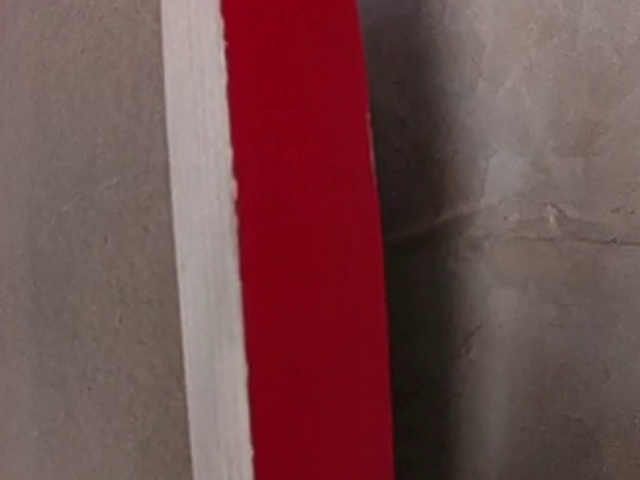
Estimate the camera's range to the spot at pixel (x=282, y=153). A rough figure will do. The depth of the spot at pixel (x=282, y=153) is 9 cm.
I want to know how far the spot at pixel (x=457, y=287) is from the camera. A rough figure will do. The camera is separated from the spot at pixel (x=457, y=287) by 19 cm.
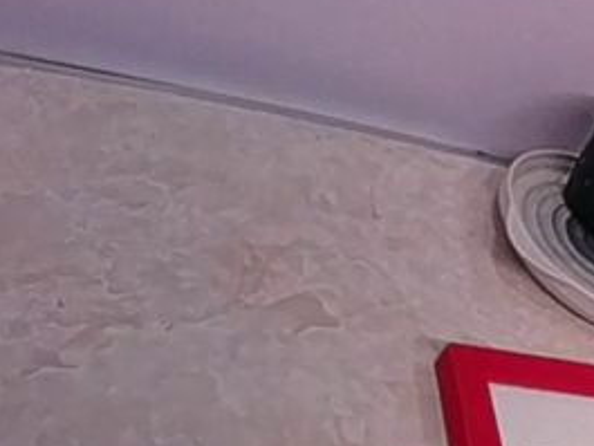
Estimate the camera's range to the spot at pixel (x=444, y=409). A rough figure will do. The depth of the spot at pixel (x=444, y=409) is 42 cm.
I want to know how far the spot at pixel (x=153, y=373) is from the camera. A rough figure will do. The camera is separated from the spot at pixel (x=153, y=373) by 38 cm.
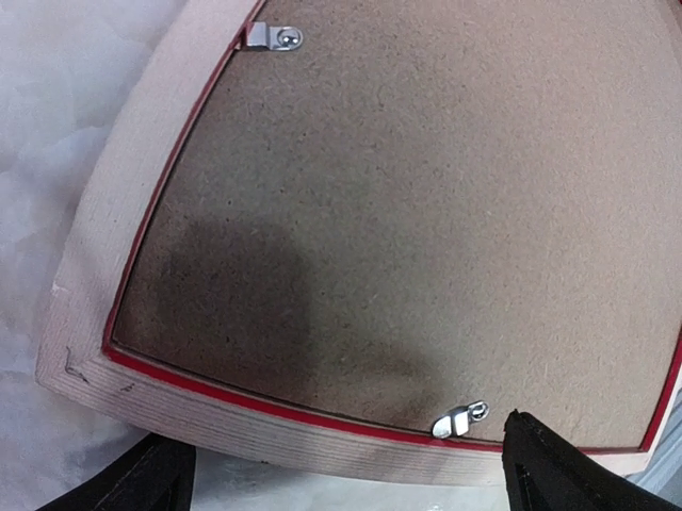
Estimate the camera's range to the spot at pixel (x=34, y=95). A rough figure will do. The depth of the spot at pixel (x=34, y=95) is 8 cm.
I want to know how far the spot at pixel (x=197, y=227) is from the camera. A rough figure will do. The camera is separated from the spot at pixel (x=197, y=227) by 9 cm.
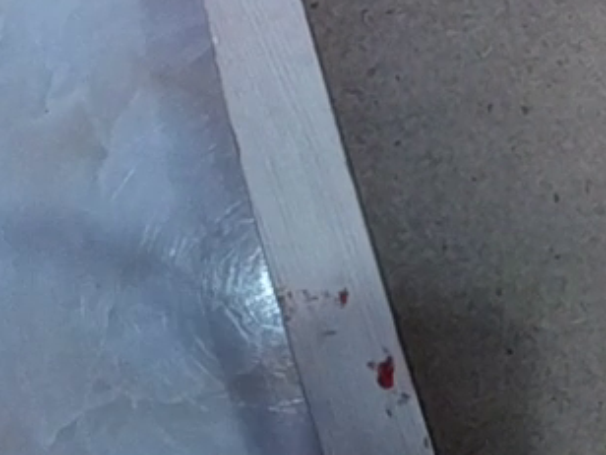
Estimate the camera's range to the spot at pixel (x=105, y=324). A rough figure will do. The depth of the spot at pixel (x=105, y=324) is 12 cm.
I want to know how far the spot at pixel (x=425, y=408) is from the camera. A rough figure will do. The camera is separated from the spot at pixel (x=425, y=408) by 11 cm.
